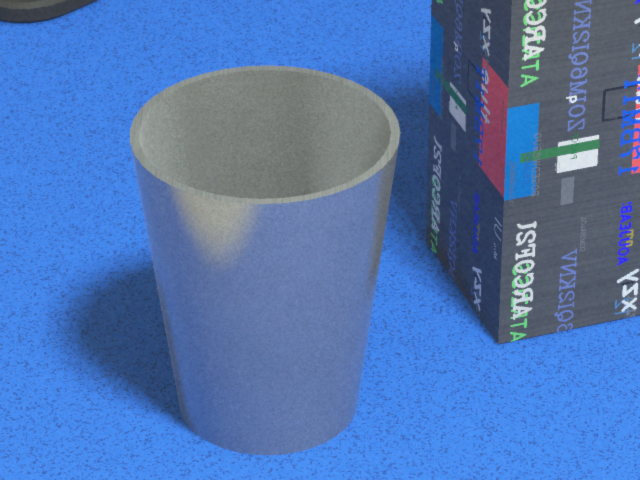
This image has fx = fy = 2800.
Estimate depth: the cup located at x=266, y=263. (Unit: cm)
about 87.8cm
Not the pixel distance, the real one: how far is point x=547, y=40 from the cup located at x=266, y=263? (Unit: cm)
about 12.5cm
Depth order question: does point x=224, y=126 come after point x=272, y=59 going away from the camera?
no
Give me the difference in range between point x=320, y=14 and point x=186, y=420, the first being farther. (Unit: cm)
about 24.4cm
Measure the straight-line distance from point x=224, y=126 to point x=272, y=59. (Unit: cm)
about 22.2cm
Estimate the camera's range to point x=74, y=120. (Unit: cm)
about 111.6cm
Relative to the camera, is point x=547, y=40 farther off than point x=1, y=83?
no
